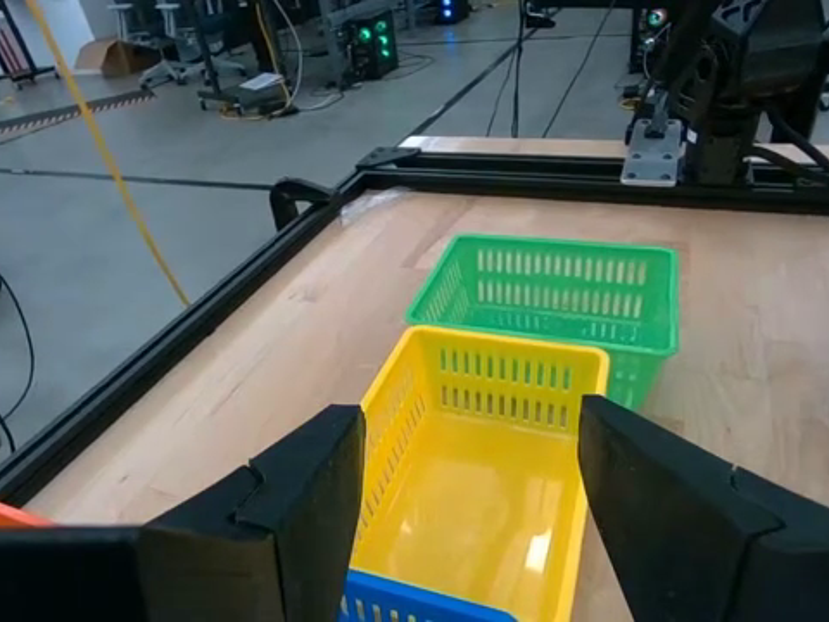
| in-plane offset from the gripper's centerline to the yellow tray near (472, 512) | right by 17 mm; down by 136 mm |
| distance from fingertips to the green tray near (560, 291) | 307 mm |
| depth of the yellow tray near (472, 512) | 285 mm |
